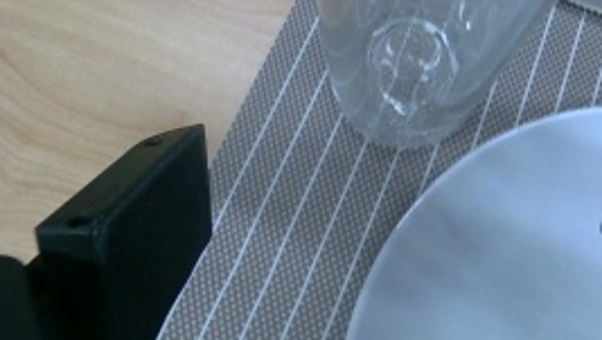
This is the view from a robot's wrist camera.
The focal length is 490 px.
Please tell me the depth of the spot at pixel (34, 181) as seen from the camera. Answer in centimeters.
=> 19.7 cm
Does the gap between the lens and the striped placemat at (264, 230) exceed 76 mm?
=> yes
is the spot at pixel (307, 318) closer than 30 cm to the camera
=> yes
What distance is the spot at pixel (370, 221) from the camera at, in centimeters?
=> 17.8 cm
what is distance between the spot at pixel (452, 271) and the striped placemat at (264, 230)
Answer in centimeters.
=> 6.7 cm
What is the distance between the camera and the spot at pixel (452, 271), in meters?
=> 0.164 m
